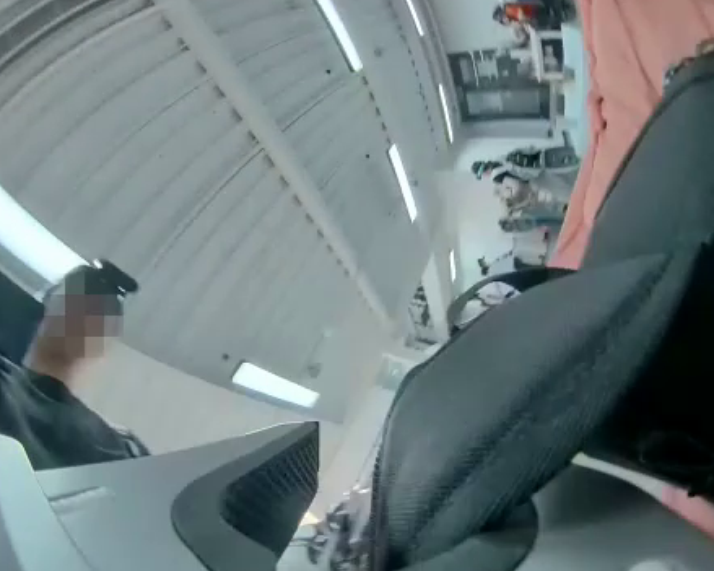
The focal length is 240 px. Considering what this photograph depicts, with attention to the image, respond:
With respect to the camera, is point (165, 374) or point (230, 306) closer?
point (165, 374)

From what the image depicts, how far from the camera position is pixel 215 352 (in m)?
1.914

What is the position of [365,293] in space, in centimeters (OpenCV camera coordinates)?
(12.3, 12.1, 367.0)

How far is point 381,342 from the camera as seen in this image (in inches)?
170.27

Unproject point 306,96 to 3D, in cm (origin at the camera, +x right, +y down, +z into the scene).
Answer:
(-51.7, -198.8, 222.0)

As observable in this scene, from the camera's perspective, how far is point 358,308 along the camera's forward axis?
3.716m

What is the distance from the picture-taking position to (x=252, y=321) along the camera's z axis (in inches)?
87.01

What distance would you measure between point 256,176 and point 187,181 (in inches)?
24.03

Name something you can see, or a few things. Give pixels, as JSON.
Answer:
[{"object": "mesh-faced strap", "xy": [531, 384]}]

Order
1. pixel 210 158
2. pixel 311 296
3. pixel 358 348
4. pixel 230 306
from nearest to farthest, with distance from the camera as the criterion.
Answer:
pixel 210 158 → pixel 230 306 → pixel 311 296 → pixel 358 348

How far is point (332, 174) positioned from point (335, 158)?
0.210 m

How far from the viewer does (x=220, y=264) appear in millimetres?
1869

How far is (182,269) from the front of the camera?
161.4cm

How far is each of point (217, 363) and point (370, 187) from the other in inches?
114.44

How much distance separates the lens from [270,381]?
6.550ft

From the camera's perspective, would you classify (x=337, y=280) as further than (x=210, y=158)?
Yes

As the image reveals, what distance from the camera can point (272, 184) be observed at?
214.5 centimetres

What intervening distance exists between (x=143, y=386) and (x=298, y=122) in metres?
2.728
